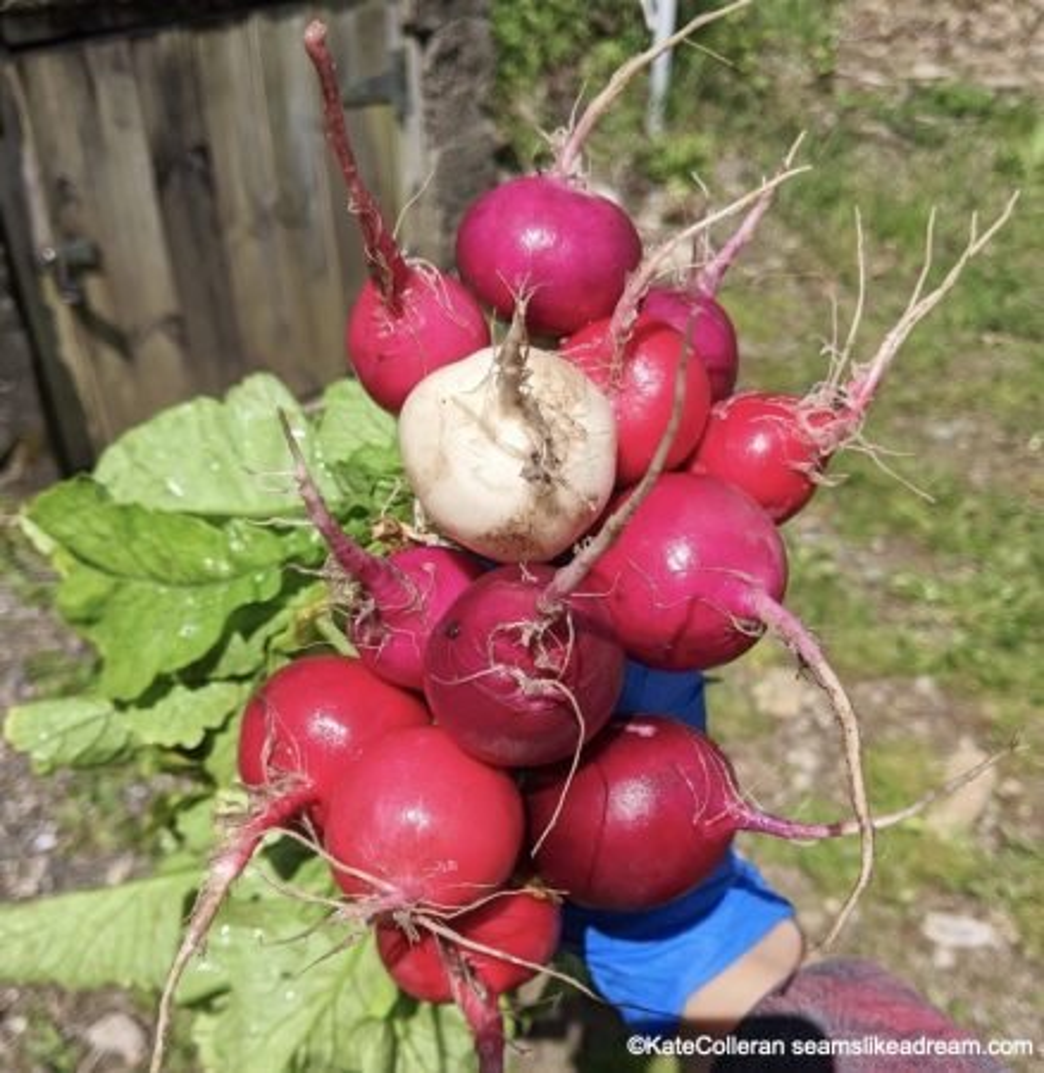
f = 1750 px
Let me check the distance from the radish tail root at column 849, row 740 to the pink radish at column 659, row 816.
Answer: Roughly 4.3 cm.
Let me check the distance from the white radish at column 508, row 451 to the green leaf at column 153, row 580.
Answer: Roughly 13.5 cm.
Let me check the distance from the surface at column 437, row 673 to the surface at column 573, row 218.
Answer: Roughly 10.1 cm.
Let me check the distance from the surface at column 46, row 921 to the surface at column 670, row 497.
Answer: Roughly 22.2 cm.
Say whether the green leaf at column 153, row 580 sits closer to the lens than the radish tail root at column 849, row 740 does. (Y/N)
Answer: N.
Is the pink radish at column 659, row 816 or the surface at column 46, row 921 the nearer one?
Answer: The pink radish at column 659, row 816.
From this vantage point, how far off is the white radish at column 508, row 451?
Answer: Roughly 34.3 cm.
